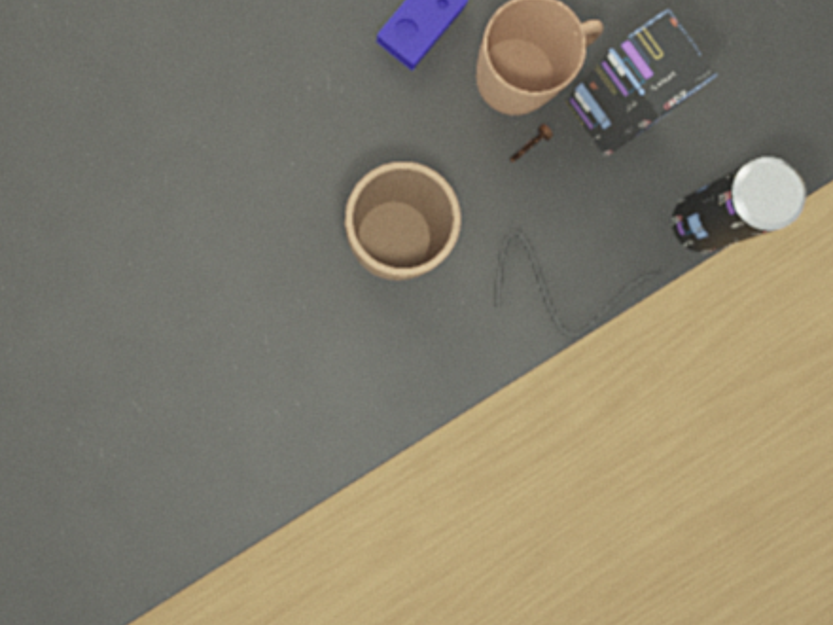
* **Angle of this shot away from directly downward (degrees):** 7
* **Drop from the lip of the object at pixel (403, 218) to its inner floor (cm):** 9.4
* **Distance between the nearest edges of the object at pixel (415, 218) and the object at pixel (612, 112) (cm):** 14.7
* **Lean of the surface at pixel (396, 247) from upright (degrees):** 90
